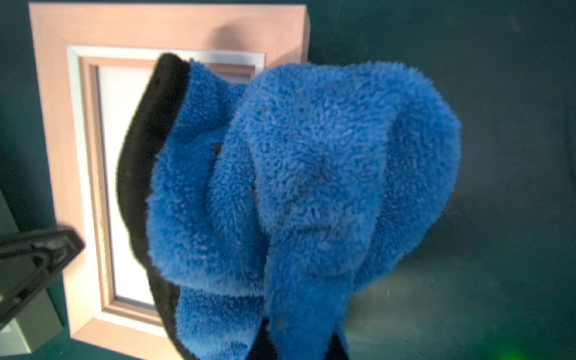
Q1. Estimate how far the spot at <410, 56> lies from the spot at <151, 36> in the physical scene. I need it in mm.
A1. Roughly 127 mm in a straight line.

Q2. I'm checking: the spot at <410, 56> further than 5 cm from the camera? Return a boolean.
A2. true

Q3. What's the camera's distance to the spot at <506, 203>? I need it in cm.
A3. Maybe 10.3 cm.

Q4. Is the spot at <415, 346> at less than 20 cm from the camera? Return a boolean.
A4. true

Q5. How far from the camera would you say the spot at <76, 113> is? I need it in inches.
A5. Looks like 4.5 in.

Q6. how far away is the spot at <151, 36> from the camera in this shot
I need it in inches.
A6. Around 3.8 in.

